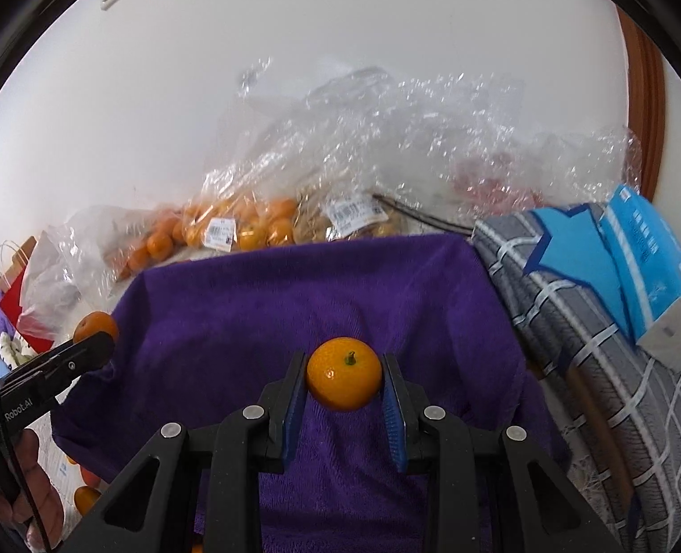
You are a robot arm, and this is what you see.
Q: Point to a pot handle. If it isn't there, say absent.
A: absent
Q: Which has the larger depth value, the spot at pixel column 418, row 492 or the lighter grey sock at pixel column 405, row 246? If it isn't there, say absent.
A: absent
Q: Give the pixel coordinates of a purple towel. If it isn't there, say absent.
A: column 250, row 308
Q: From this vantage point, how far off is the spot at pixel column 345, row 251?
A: Estimated at 0.219 m.
